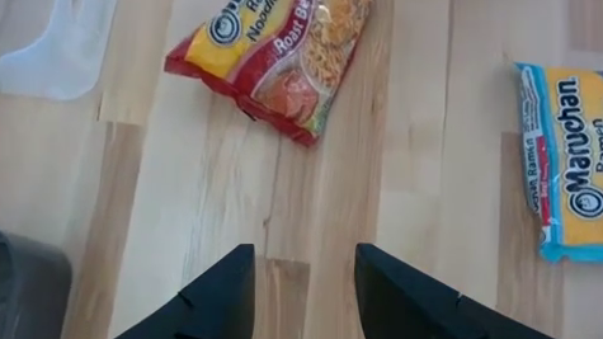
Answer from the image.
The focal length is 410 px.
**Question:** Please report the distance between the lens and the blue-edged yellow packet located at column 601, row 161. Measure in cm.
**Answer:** 28.5 cm

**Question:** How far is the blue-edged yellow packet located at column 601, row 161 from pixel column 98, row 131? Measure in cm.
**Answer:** 34.8 cm

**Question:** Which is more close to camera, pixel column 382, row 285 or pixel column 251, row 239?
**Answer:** pixel column 382, row 285

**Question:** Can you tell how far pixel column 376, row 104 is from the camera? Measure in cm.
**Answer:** 31.9 cm

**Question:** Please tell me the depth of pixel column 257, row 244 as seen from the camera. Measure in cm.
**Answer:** 28.5 cm

